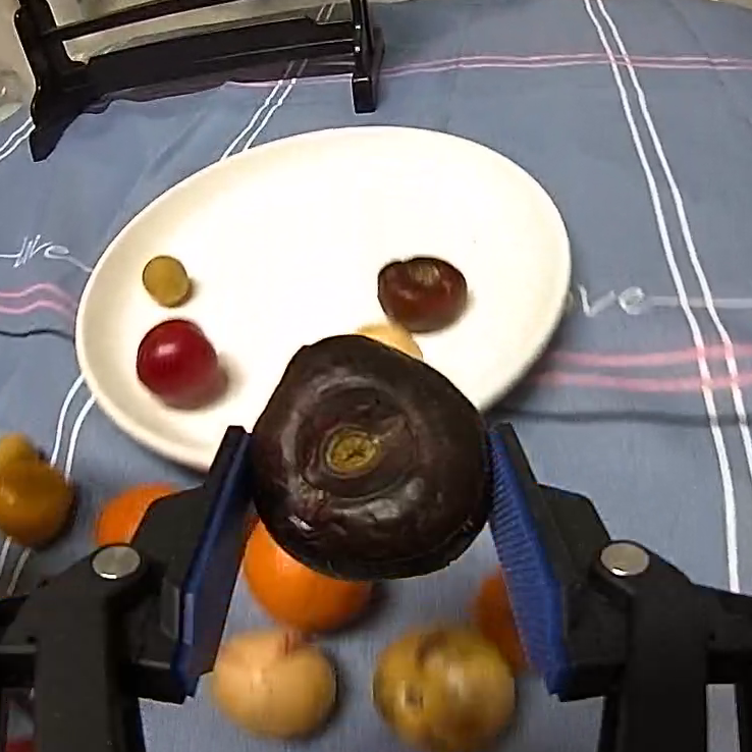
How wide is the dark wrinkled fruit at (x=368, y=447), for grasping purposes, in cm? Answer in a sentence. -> Edge to edge, the dark wrinkled fruit at (x=368, y=447) spans 4.1 cm.
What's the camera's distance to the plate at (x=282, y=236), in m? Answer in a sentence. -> The plate at (x=282, y=236) sits 0.375 m from the camera.
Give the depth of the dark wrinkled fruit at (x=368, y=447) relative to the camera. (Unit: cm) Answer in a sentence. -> In this image, the depth of the dark wrinkled fruit at (x=368, y=447) is roughly 10.6 cm.
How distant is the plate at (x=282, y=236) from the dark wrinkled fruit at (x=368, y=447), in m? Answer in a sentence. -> Measured point to point, the dark wrinkled fruit at (x=368, y=447) and the plate at (x=282, y=236) are 0.279 m apart.
